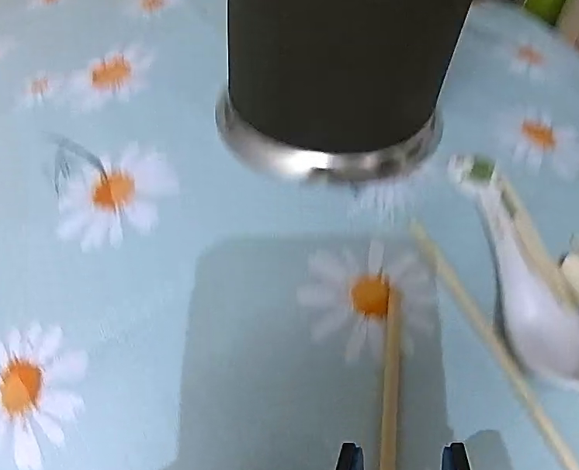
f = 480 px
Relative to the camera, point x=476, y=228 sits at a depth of twenty-one centimetres.
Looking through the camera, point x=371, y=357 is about seventeen centimetres away.
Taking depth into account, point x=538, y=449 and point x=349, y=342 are eight centimetres apart.
